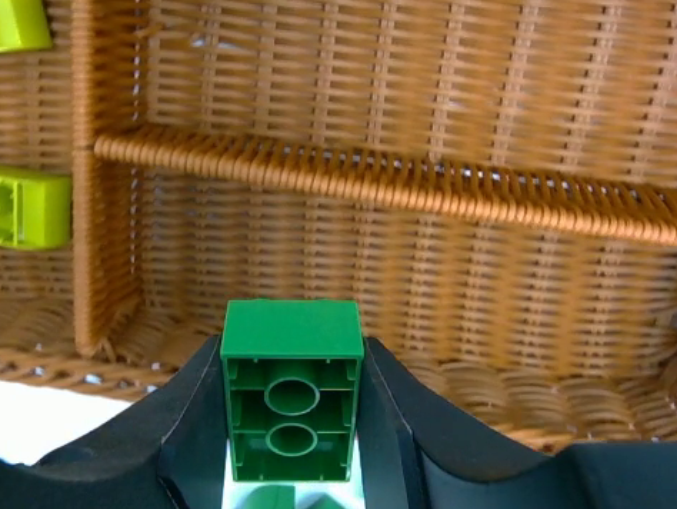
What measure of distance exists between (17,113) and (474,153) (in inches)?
8.10

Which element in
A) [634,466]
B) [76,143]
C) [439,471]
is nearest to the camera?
[634,466]

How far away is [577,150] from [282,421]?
0.182 m

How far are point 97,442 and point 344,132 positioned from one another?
190mm

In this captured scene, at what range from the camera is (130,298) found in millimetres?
261

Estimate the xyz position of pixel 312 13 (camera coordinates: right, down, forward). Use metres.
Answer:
(-0.011, -0.098, 0.230)

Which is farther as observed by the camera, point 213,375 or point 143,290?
point 143,290

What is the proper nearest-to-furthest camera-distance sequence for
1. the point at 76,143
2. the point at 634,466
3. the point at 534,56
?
the point at 634,466
the point at 76,143
the point at 534,56

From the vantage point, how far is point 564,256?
0.854 feet

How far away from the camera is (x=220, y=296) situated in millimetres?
273

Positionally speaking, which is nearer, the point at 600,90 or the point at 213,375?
the point at 213,375

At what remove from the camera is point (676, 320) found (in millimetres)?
266

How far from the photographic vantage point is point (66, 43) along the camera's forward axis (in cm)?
23.5

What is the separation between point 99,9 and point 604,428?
0.843 feet

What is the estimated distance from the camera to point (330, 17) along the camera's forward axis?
23.0 cm

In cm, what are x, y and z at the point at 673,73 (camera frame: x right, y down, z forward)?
(13.4, -7.2, 23.3)

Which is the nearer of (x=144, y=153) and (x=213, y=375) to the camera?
(x=213, y=375)

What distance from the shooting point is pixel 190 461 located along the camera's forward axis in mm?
76

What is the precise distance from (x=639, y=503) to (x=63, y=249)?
281mm

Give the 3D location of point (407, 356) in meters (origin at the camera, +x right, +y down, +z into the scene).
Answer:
(0.033, 0.050, 0.274)

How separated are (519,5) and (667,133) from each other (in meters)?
0.083

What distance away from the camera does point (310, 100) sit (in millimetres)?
241

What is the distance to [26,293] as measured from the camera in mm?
276
